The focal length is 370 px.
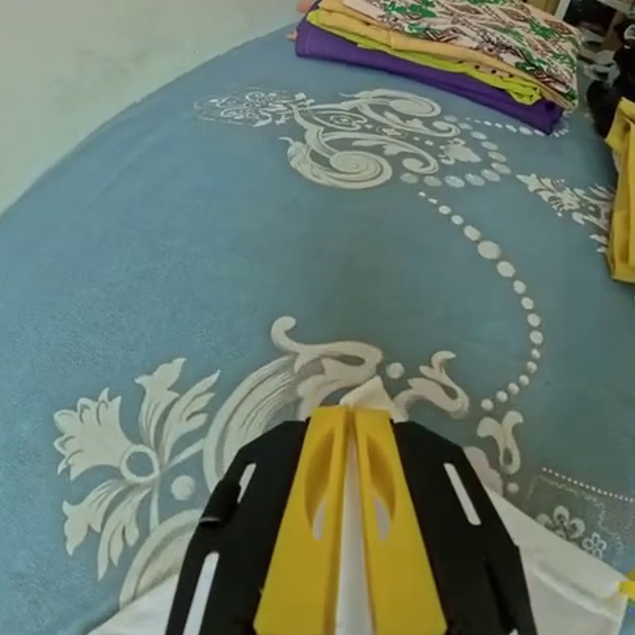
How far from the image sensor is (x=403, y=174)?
43.7 cm

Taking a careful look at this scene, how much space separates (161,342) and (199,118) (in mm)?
399

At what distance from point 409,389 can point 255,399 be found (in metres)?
0.12

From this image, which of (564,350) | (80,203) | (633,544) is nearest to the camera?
(633,544)

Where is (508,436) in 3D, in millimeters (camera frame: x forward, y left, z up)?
(256, -153, -88)

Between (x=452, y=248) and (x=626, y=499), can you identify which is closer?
(x=626, y=499)

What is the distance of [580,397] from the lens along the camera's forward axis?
0.27 metres

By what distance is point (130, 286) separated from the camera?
1.117ft

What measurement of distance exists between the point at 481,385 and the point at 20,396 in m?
0.42

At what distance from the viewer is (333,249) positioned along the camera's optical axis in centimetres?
36.3

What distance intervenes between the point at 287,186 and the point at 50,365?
30.6cm

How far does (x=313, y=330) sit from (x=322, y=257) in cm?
8.3

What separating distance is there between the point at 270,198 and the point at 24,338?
295 mm

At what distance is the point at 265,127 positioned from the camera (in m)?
0.50

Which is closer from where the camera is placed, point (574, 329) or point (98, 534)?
point (98, 534)

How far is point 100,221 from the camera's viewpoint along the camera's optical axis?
0.40 m

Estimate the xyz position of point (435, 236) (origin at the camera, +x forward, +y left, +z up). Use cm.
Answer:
(37.7, -12.0, 8.9)

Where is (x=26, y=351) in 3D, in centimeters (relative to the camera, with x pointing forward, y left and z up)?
(30.3, 28.8, -1.3)

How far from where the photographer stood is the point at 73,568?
19.8 cm

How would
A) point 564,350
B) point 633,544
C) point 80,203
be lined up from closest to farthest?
point 633,544 → point 564,350 → point 80,203

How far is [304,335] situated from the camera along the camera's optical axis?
0.31m

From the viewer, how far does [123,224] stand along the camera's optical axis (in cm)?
39.1
